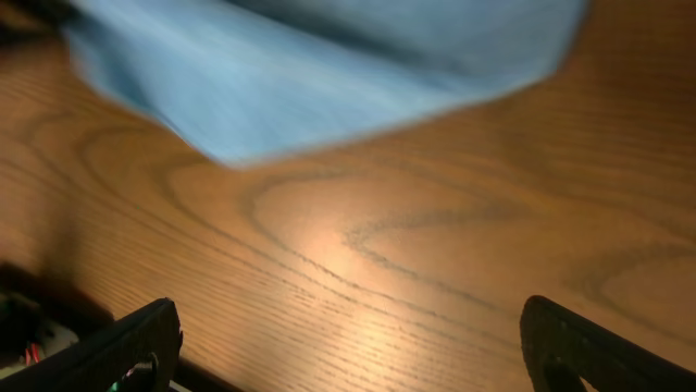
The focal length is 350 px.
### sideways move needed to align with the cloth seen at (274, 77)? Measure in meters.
Approximately 0.052 meters to the left.

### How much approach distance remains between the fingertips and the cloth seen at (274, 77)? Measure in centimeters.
19.4 centimeters more.

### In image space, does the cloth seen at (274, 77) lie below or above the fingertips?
The cloth seen at (274, 77) appears above the fingertips in the image.

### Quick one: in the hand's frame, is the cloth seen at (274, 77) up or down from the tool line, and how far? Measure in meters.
It's 0.042 meters up in the gripper's frame.

